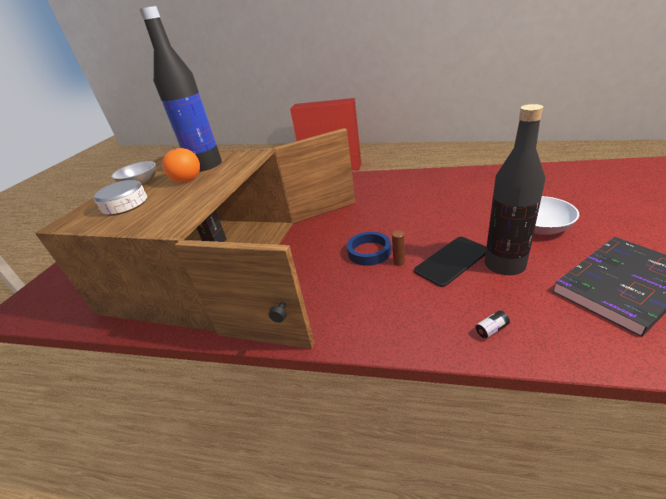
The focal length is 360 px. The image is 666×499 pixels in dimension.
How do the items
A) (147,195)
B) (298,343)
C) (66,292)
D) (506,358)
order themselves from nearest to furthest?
1. (506,358)
2. (298,343)
3. (147,195)
4. (66,292)

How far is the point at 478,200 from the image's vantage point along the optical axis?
926mm

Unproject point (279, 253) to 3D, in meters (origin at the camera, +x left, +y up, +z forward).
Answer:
(0.074, -0.005, 0.494)

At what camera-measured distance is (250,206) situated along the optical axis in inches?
37.74

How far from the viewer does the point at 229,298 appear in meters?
0.587

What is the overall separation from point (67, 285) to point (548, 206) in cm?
115.4

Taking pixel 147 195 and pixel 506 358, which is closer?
pixel 506 358

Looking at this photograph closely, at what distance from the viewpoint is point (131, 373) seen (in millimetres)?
1590

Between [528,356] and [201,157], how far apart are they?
0.717 meters

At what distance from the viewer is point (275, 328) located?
60.0cm

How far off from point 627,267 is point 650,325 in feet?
0.429

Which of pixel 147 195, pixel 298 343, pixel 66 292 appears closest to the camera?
pixel 298 343

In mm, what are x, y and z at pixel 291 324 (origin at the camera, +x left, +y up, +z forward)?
(67, -122, 582)

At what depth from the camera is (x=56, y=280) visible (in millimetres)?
899

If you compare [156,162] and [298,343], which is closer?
[298,343]

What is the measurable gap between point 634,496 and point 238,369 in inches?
53.34

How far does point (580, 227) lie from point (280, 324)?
670 millimetres

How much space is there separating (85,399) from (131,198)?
1308 mm

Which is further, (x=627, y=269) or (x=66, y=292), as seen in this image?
(x=66, y=292)

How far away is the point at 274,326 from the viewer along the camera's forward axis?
597 millimetres

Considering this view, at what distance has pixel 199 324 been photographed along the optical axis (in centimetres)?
67.8

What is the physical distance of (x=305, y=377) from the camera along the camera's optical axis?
1.445 m

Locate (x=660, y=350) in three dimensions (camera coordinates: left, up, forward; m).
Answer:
(-0.472, -0.146, 0.517)
